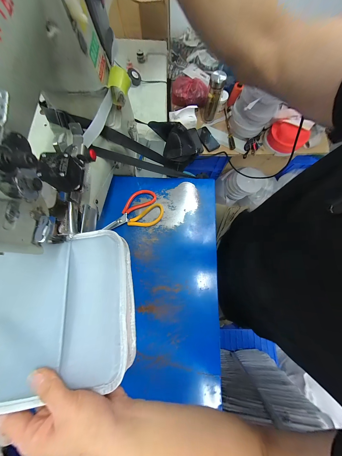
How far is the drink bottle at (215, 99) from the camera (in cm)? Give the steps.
Opposite edges: (219, 70), (209, 123)
True span ~ 29.3 cm
Apparent span = sqrt((219 - 209)**2 + (123 - 70)**2) = 54 px
Focal length ~ 150 px
Depth = focal length * true span / apparent span = 150 * 29.3 / 54 = 81.4 cm
